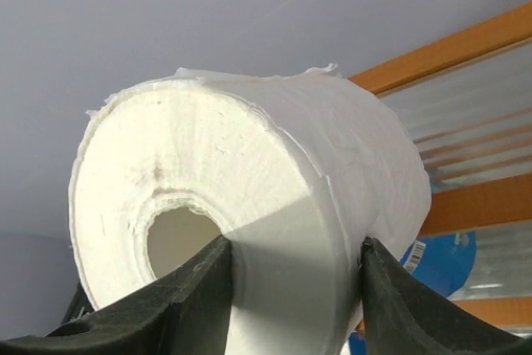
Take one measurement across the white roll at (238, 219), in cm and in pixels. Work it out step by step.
Physical span ≈ 10.0 cm
Edge pixels: (86, 130), (357, 290)
Span in the image = √((357 - 86)² + (290 - 130)²) = 315 px
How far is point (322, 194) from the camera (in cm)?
12.2
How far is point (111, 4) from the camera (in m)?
0.317
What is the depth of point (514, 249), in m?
0.471
